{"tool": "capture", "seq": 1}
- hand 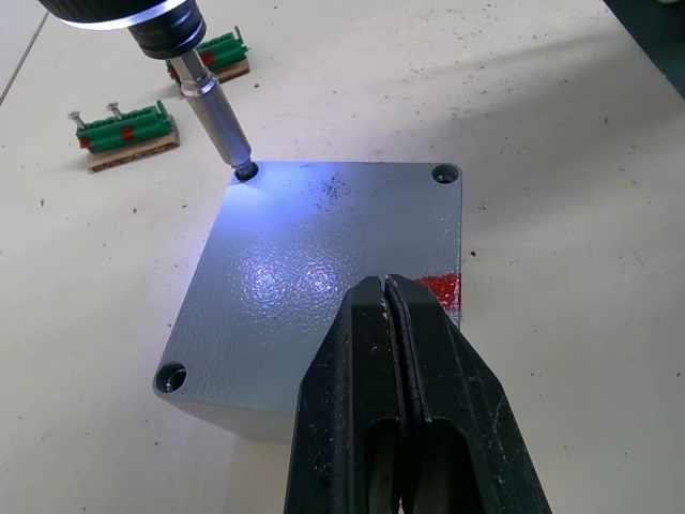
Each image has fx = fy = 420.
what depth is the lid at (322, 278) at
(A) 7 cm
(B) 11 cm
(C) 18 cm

(B) 11 cm

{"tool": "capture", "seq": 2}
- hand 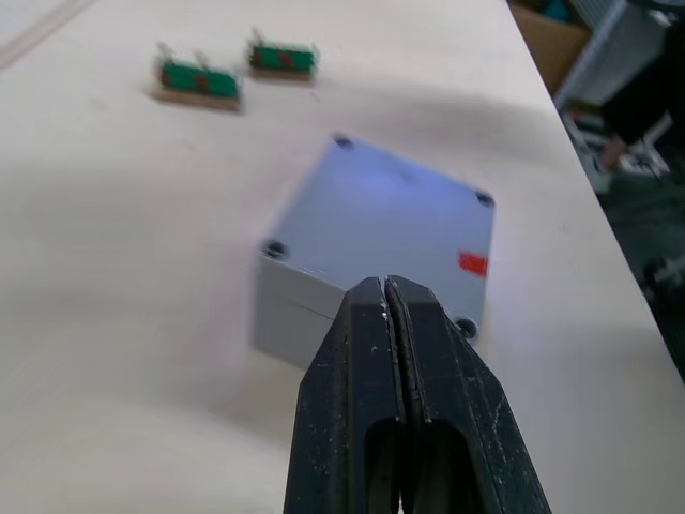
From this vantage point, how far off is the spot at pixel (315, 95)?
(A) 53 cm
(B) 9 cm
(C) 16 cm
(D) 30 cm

(D) 30 cm

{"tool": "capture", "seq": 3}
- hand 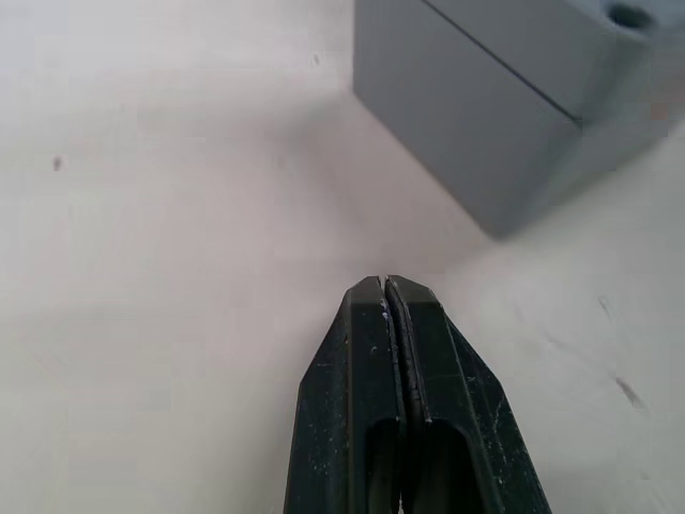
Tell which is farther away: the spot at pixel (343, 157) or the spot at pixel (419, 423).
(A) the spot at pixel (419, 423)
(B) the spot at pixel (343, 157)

(B) the spot at pixel (343, 157)

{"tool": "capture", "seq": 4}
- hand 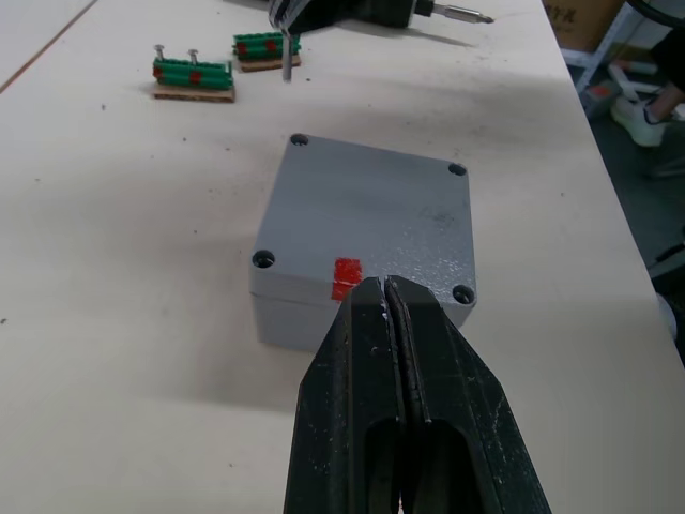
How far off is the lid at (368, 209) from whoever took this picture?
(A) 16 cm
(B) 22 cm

(A) 16 cm

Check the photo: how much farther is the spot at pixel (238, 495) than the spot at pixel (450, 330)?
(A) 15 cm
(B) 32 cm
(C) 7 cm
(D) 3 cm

(C) 7 cm

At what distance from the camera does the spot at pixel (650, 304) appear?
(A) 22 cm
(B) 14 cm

(A) 22 cm

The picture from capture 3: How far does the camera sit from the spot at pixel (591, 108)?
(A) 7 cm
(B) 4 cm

(A) 7 cm

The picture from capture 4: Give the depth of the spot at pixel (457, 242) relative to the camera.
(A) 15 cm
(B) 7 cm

(A) 15 cm

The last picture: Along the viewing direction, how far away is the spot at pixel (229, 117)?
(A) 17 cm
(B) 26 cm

(B) 26 cm

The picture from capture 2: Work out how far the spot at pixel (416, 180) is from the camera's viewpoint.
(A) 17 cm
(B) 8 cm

(A) 17 cm

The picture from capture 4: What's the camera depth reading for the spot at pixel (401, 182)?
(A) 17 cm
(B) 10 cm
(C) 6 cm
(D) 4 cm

(A) 17 cm

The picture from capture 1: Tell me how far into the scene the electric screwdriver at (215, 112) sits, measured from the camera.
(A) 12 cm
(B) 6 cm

(A) 12 cm

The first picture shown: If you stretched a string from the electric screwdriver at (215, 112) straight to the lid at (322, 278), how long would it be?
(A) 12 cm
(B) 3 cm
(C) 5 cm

(C) 5 cm

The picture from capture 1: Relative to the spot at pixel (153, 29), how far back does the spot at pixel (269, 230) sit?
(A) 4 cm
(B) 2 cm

(A) 4 cm

